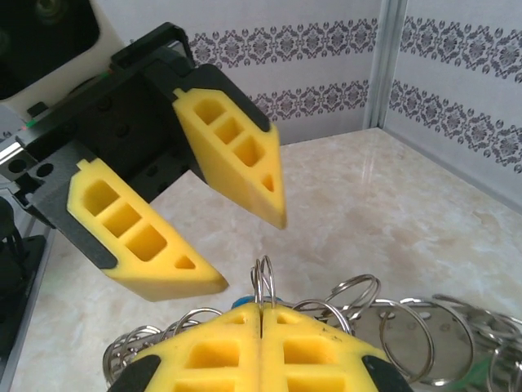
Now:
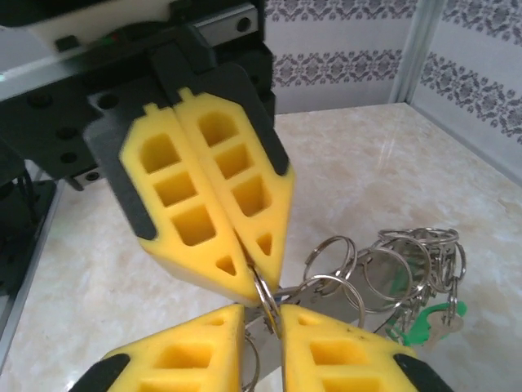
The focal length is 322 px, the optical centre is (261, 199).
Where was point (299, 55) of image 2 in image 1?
[273, 94]
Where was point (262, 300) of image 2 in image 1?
moved
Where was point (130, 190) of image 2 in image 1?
moved
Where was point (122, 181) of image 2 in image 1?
moved
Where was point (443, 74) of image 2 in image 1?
[408, 99]
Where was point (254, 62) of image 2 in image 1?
moved
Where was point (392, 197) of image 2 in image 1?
[373, 219]
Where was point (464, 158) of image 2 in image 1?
[437, 174]
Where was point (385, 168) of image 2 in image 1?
[364, 192]
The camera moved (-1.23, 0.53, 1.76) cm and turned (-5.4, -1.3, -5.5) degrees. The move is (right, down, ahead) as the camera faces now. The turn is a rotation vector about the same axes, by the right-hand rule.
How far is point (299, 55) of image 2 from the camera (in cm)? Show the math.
Match in image 1: (273, 94)
Lens distortion: small
With the camera's turn undone = (273, 94) rotated by (5.4, 1.3, 5.5) degrees = (293, 61)
Parallax in x = 293 - 299 = -6 px, too small to triangulate
Estimated depth ≈ 68.2 cm
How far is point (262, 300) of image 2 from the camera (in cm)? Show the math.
Match in image 1: it moved, so can't triangulate
Estimated depth ≈ 9.4 cm
